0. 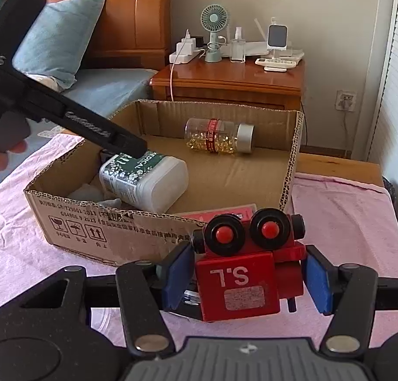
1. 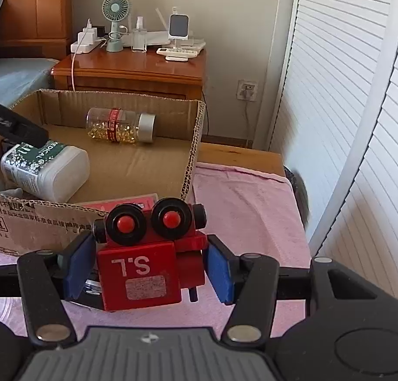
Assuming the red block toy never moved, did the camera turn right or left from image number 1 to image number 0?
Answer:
left
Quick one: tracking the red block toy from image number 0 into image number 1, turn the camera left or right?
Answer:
left
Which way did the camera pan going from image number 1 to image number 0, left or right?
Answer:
left
